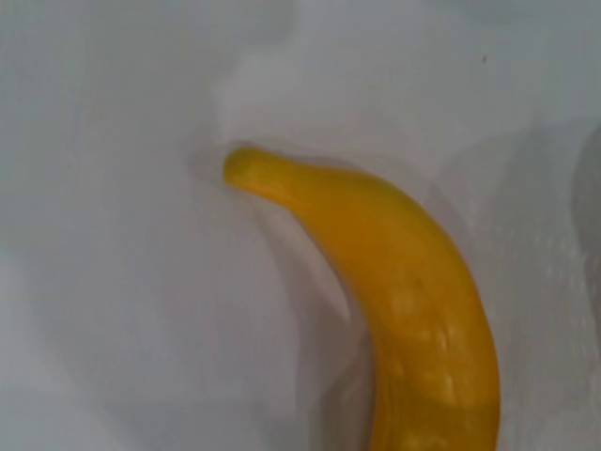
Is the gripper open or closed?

The gripper can't be clearly seen in this photo, so it isn't possible to tell.

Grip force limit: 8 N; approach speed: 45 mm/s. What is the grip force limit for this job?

The grip force limit is 8 N.

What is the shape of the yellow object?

Long and curved

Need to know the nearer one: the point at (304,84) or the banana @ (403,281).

The banana @ (403,281).

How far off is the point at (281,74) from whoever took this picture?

Roughly 21.7 cm.

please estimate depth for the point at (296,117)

Roughly 21.7 cm.

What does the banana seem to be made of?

Smooth, shiny plastic

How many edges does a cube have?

12 edges

